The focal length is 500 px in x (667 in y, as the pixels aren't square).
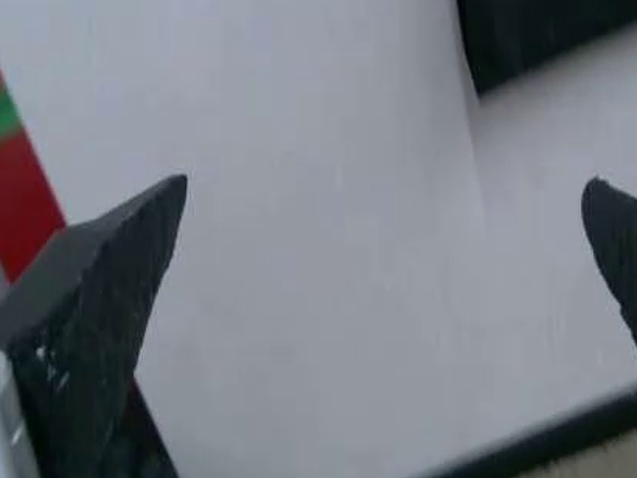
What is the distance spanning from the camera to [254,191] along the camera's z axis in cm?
48.8

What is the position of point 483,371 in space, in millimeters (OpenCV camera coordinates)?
(197, 118, 598)

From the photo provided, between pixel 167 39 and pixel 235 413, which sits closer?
pixel 167 39

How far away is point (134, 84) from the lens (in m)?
0.443

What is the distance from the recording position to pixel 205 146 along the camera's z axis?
46.9cm

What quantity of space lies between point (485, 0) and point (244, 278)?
0.302m

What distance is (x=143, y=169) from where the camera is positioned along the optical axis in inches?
18.54

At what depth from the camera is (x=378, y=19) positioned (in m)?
0.442

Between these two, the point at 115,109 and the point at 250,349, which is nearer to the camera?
the point at 115,109

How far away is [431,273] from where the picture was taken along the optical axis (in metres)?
0.543

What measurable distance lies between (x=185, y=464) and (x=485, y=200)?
0.404 meters

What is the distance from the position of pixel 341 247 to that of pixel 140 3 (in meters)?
0.252

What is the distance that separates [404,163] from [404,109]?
0.138ft

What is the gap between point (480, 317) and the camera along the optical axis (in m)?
0.570

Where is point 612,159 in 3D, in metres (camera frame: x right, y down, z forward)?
(0.312, -0.063, 0.515)

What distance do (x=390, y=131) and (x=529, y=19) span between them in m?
0.143

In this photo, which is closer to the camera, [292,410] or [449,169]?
[449,169]

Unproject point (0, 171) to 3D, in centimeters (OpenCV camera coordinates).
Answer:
(-36.9, -6.0, 59.8)

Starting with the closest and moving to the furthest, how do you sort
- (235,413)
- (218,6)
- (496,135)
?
(218,6), (496,135), (235,413)

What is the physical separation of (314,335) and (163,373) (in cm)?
16.3

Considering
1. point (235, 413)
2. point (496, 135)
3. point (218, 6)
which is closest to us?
point (218, 6)

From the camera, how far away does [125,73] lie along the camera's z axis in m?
0.439

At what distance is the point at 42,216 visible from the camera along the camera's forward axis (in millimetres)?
616
